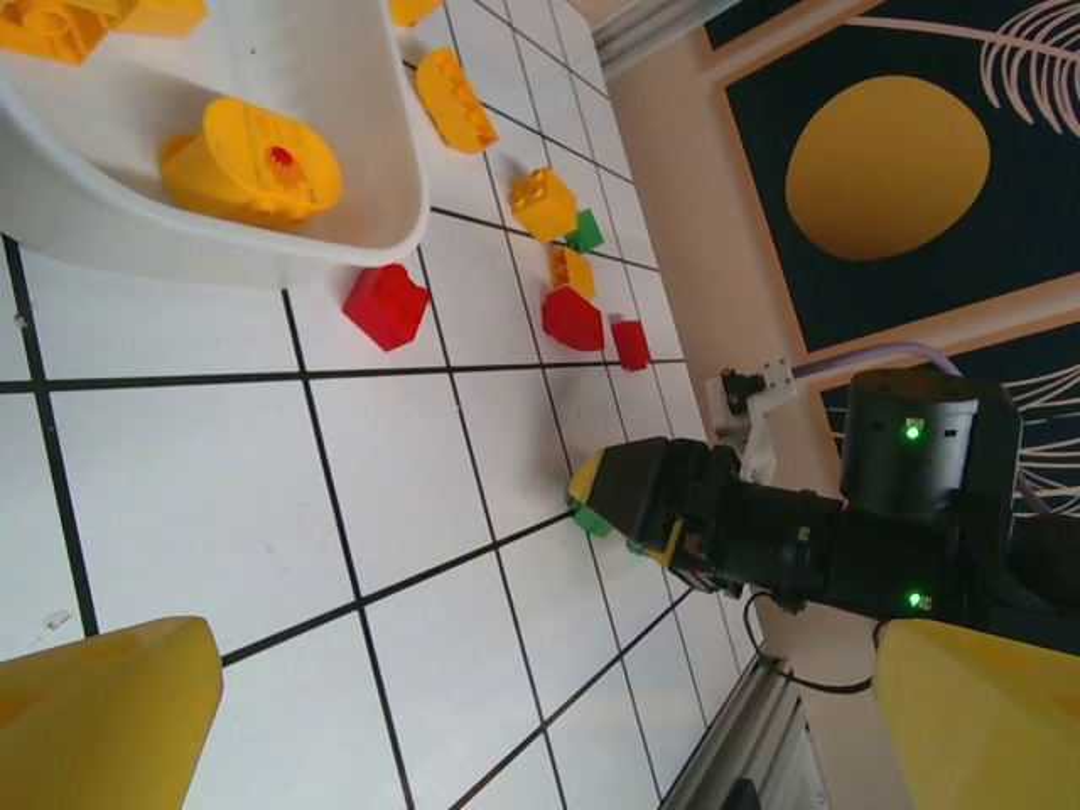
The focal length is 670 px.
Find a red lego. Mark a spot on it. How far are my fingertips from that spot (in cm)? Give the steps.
Where the fingertips would meet: at (546, 651), depth ~ 9.4 cm
Red lego: at (383, 304), depth ~ 31.4 cm
Forward = object depth - fingertip depth = 31.4 - 9.4 = 22.0 cm
Right of the fingertips ~ -7.3 cm
Down from the fingertips ~ -8.3 cm
Total distance = sqrt(forward**2 + right**2 + down**2) = sqrt(22.0**2 + (-7.3)**2 + (-8.3)**2) = 24.6 cm
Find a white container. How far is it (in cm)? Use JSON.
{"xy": [85, 198], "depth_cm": 17.4}
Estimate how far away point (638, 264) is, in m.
0.669
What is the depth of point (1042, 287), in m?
0.595
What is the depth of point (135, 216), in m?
0.177
